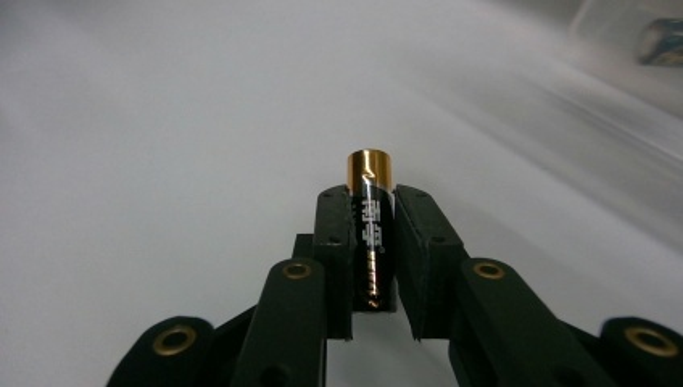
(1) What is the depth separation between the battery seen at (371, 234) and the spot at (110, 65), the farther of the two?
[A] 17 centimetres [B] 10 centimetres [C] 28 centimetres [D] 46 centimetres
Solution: [B]
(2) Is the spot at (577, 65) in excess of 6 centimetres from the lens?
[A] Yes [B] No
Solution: [A]
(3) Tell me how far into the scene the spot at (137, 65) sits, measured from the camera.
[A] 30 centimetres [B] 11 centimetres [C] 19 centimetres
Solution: [C]
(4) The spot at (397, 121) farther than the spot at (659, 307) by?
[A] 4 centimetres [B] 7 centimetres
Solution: [A]
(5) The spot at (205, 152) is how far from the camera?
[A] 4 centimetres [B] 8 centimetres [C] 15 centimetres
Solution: [C]
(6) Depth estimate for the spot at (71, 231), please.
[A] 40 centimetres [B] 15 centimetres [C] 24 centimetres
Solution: [B]
